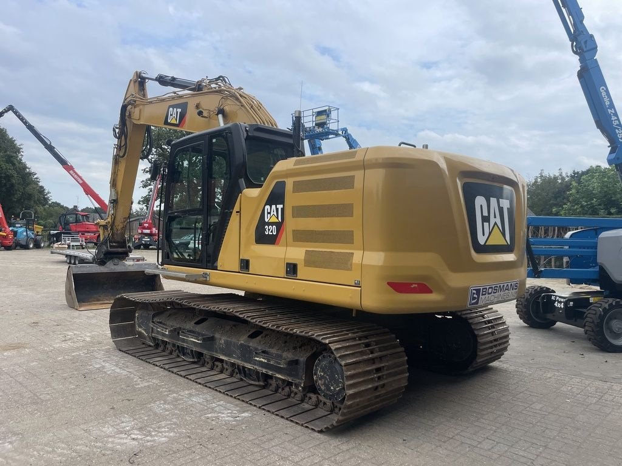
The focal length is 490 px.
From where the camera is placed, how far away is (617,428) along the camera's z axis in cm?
402

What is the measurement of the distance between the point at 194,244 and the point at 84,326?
3.59 meters

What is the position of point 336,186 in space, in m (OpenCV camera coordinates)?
(0.21, -0.38, 4.05)

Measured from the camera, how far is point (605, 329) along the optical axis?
6.77 meters

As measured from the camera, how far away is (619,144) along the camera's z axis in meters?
11.1

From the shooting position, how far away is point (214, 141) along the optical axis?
17.3 feet

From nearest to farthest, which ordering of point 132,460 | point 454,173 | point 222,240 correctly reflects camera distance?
point 132,460 < point 454,173 < point 222,240

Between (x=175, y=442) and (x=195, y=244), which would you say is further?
(x=195, y=244)

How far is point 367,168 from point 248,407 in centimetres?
237

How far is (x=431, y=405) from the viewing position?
4.55 meters

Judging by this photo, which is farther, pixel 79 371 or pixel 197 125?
pixel 197 125

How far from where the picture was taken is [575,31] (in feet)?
36.2

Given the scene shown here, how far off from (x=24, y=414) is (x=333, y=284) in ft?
9.38

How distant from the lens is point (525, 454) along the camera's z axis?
11.5 ft

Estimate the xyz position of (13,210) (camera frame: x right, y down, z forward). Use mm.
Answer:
(-23483, -1795, 38812)

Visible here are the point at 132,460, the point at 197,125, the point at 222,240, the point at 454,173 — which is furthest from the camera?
the point at 197,125

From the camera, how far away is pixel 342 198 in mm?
4004

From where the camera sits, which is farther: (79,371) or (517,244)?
(79,371)

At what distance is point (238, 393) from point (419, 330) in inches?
88.6

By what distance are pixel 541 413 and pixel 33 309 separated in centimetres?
890

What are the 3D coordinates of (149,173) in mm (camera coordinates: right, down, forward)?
(-1936, -718, 5910)

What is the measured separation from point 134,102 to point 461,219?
22.2 feet

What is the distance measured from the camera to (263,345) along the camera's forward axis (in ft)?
15.3
